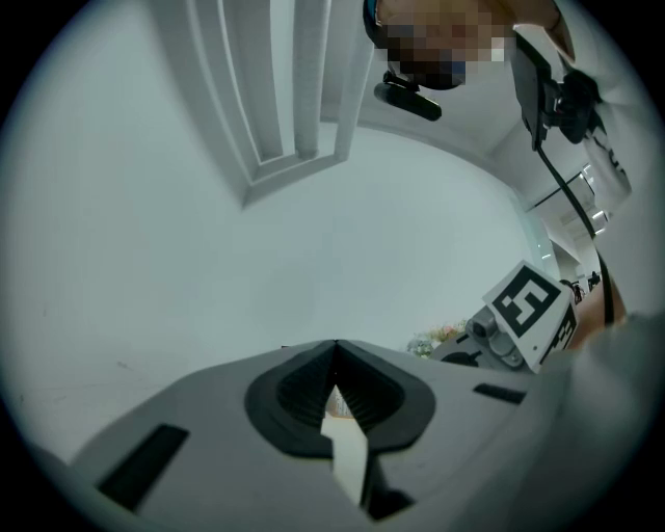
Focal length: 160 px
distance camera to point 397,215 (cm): 73.9
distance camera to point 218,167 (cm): 44.7
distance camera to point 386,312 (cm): 59.1
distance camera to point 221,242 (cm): 55.3
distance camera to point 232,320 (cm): 52.0
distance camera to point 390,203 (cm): 75.9
